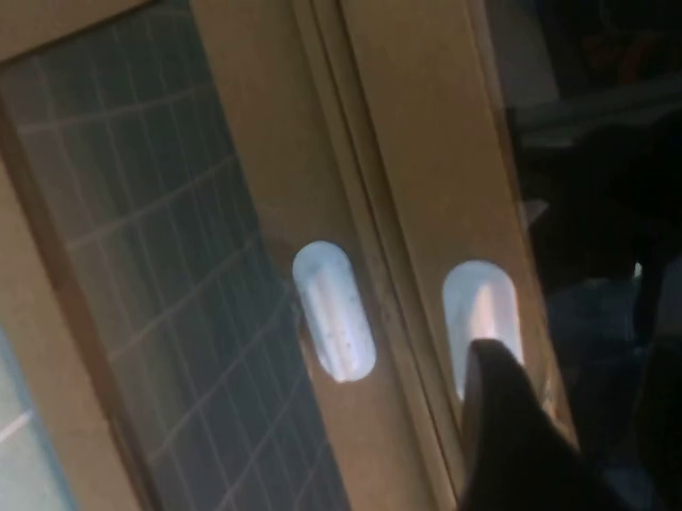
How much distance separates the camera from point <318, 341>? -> About 18.7 cm
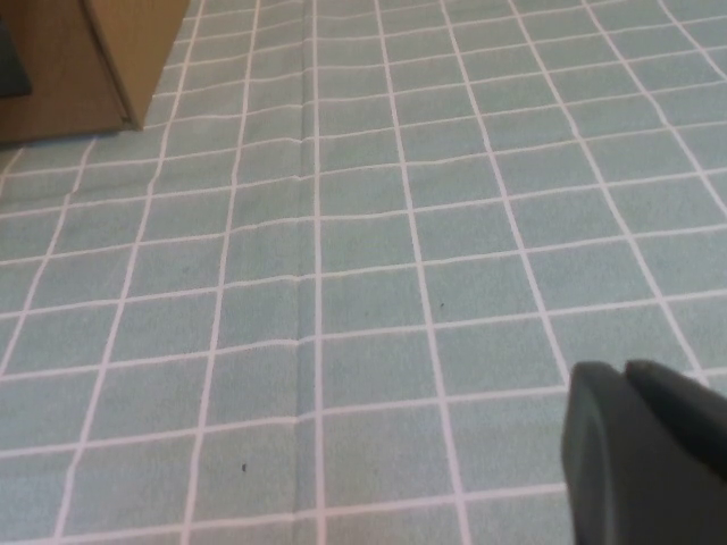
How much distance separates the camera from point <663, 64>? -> About 41.6 cm
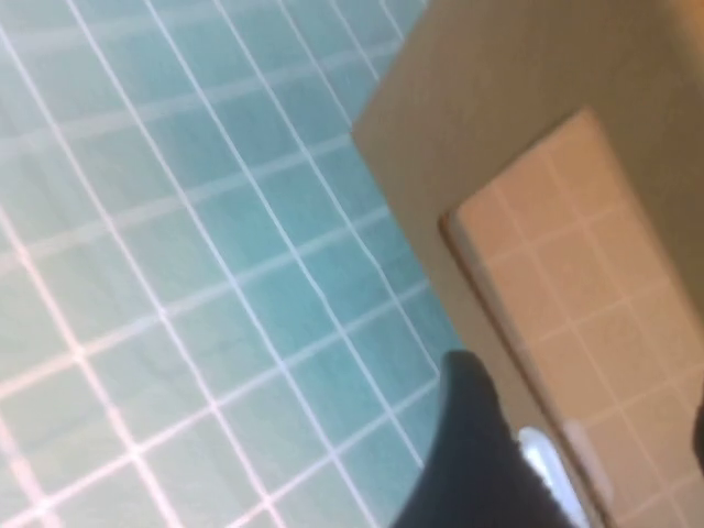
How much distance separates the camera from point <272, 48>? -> About 33.8 cm
